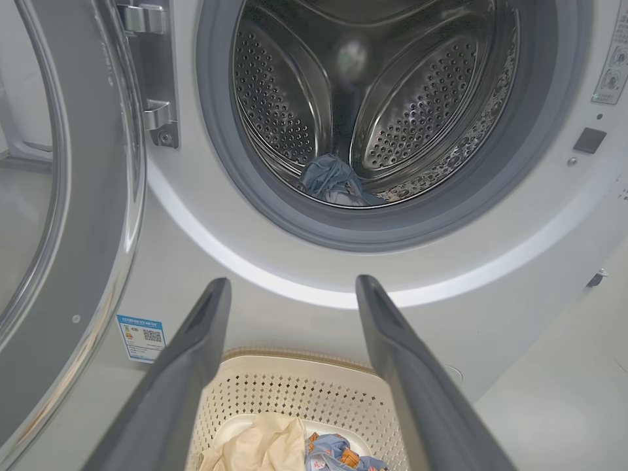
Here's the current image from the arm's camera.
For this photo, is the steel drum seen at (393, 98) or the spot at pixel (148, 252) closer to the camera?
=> spot at pixel (148, 252)
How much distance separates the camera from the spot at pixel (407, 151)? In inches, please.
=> 25.1
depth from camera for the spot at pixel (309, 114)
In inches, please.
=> 23.3
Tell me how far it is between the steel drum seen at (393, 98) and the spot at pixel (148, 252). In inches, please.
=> 19.3
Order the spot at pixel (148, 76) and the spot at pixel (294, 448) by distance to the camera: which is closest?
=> spot at pixel (148, 76)
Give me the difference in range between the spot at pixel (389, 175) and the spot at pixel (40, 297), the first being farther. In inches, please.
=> 18.4
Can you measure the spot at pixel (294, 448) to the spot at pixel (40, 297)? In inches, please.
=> 14.9
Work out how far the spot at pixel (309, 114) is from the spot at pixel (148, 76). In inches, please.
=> 14.5
